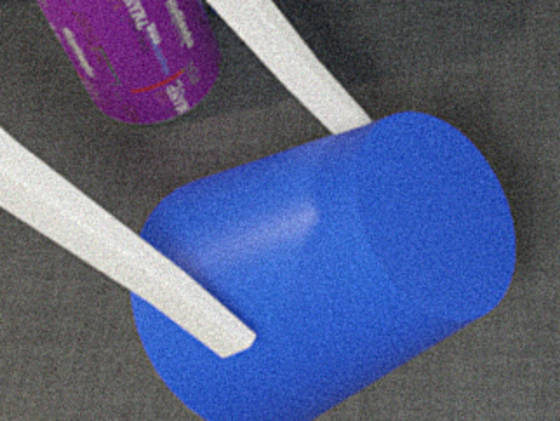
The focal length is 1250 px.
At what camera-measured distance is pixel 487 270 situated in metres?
0.358

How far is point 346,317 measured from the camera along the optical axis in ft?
1.137

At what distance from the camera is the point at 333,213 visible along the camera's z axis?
34.0 cm

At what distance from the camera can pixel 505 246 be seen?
366 mm
